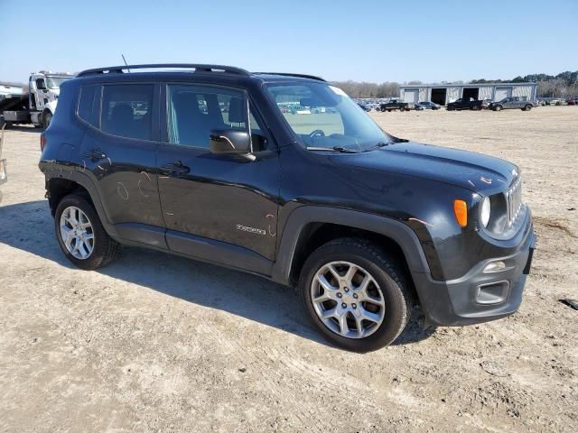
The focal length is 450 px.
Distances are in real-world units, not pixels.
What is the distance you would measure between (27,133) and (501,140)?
2025cm

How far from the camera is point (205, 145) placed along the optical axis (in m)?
3.65

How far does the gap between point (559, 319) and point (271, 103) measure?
2887 mm

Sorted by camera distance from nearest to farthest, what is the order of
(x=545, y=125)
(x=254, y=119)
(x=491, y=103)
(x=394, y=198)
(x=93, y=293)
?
(x=394, y=198), (x=254, y=119), (x=93, y=293), (x=545, y=125), (x=491, y=103)

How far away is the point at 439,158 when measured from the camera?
336cm

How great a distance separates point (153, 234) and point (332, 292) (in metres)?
1.81

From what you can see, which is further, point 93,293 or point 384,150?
point 93,293

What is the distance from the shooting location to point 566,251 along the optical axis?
5.02 meters

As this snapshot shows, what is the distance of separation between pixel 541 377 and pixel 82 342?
3.23m

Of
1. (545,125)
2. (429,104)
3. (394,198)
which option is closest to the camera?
(394,198)

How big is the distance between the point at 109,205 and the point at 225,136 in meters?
1.72

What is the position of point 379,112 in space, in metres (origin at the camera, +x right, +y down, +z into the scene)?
(12.15, -13.96, 59.75)

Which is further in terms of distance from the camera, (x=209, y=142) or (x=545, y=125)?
(x=545, y=125)

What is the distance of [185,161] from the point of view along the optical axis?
3.68 metres

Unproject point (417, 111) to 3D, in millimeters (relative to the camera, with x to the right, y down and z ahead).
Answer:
(17071, -13956, 59219)

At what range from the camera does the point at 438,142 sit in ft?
53.2

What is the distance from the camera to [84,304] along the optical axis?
3.96 metres

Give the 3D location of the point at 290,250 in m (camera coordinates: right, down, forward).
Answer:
(0.01, 0.25, 3.28)

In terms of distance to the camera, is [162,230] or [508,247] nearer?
[508,247]

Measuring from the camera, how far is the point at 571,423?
251 centimetres

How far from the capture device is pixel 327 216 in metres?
3.03

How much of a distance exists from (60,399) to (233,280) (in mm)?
1938

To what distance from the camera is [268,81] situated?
357cm
